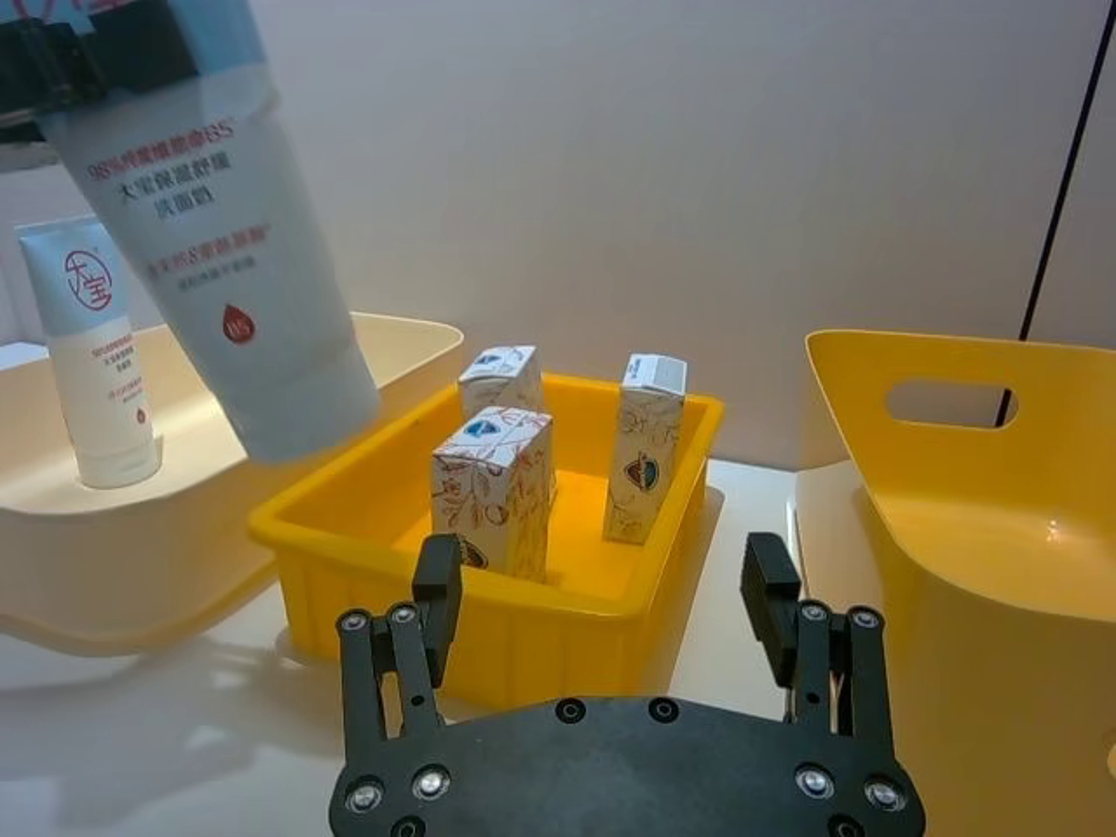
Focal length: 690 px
Q: what length is the tube at pixel (75, 265)
A: Around 17.4 cm
Q: Report the depth value at the tube at pixel (75, 265).
A: Around 41.8 cm
